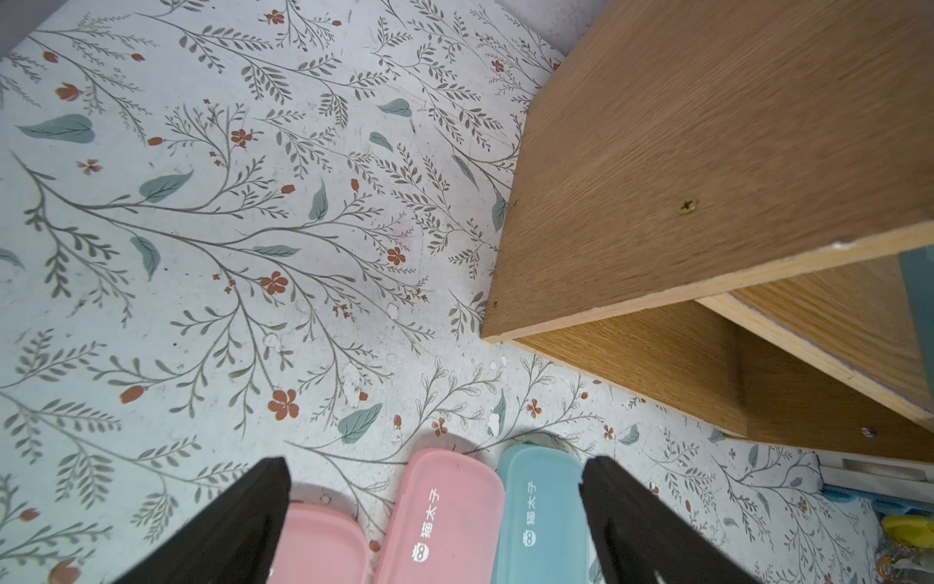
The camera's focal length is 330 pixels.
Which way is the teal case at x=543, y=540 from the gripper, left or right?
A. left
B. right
B
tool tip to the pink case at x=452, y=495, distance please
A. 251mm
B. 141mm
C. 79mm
B
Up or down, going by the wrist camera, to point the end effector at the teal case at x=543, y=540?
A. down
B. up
A
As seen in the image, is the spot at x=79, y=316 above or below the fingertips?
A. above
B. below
A
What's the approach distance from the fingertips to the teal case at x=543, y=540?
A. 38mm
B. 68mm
B
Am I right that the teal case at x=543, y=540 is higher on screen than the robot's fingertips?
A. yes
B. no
B
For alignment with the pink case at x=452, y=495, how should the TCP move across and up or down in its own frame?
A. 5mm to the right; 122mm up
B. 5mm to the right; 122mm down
B
